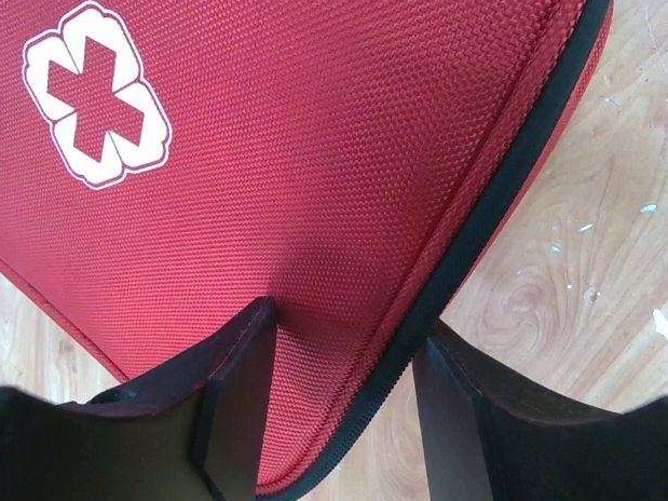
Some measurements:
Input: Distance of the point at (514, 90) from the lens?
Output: The camera is 3.6 inches from the point at (514, 90).
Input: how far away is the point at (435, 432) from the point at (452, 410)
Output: Around 0.8 inches.
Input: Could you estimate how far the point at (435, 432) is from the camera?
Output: The depth is 4.1 inches.
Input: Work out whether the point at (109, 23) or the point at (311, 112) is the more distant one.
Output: the point at (109, 23)
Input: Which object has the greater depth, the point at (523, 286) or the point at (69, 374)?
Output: The point at (69, 374), it's more distant.
